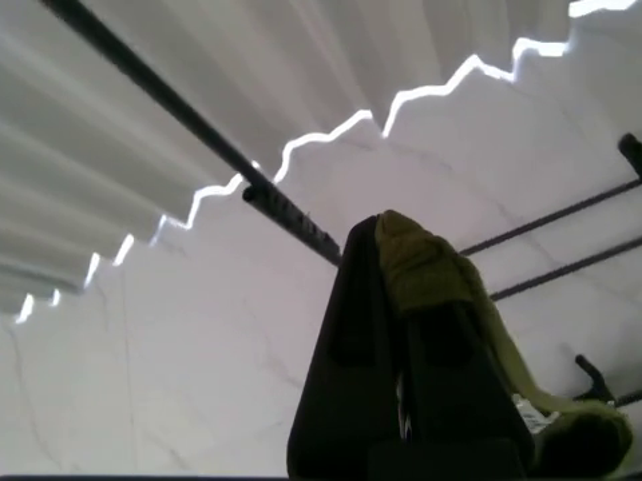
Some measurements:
<question>how far is it the point at (627, 334) to the point at (456, 201)
Report lengths in meters.</question>
<answer>Around 0.54 metres.</answer>
<question>how far is it the point at (328, 63) to the point at (4, 187)
Report lengths in meters.</question>
<answer>Around 0.98 metres.</answer>
<question>how far is it the point at (236, 128) to the point at (84, 424)
Report lengths in meters.</question>
<answer>Around 1.14 metres.</answer>
<question>What depth would a depth sensor at the camera report for the point at (627, 334)? Report lengths in meters.</question>
<answer>Around 0.95 metres.</answer>
<question>camera distance: the point at (84, 424) less than the point at (456, 201)? Write 1 for yes and 0 for no.</question>
<answer>0</answer>
<question>Find the distance between the point at (328, 63) and the camera. Report lengths in meters.</question>
<answer>Around 1.20 metres.</answer>
<question>Estimate how far from the lens the point at (535, 353) is. Report lengths in meters.</question>
<answer>Around 1.01 metres.</answer>
<question>What's the camera's distance to the point at (4, 187)? Report lengths in meters.</question>
<answer>Around 1.25 metres.</answer>
